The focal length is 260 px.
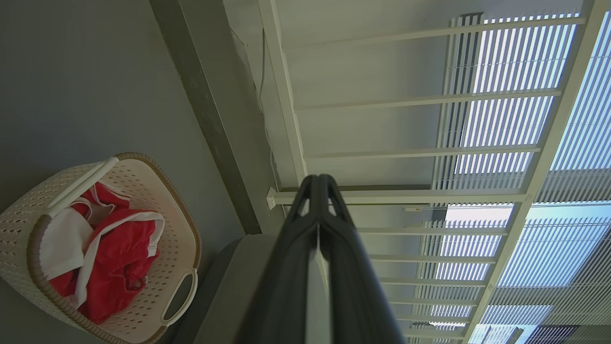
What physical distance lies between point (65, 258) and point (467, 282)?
146.2 centimetres

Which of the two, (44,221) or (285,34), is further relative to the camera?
(285,34)

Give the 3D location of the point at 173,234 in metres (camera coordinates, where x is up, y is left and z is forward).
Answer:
(-0.128, 0.274, 0.536)

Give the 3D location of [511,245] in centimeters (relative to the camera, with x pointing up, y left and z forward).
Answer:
(-30.1, -83.9, 102.0)

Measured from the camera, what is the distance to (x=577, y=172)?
0.966 metres

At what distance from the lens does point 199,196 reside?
771mm

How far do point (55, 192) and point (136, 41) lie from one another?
41.1 cm

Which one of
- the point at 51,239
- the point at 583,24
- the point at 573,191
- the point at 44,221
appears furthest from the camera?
the point at 573,191

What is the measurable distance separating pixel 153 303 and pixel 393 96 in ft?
3.254

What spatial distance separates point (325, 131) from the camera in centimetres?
115.8

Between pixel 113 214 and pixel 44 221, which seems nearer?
pixel 44 221

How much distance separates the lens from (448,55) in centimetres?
79.1

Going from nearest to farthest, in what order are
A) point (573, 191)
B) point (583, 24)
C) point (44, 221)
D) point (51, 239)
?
point (44, 221), point (51, 239), point (583, 24), point (573, 191)

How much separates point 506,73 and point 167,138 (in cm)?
101.2

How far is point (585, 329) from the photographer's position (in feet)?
4.668

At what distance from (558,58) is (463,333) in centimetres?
139.2

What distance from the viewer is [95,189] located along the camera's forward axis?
1.384 ft

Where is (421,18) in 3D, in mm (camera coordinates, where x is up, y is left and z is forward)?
(508, -383, 825)

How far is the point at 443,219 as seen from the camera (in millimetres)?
1096

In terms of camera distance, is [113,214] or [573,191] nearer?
[113,214]

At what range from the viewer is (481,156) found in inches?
36.02

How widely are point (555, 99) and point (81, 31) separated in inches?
46.59

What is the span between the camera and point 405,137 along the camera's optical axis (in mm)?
1081
